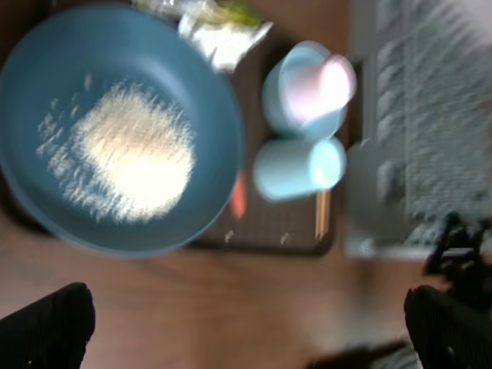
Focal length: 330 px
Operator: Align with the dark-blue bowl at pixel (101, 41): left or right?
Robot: left
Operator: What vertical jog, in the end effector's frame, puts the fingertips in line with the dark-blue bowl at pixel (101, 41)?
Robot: 2.3 inches up
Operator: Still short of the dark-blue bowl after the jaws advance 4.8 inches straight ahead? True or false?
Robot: true
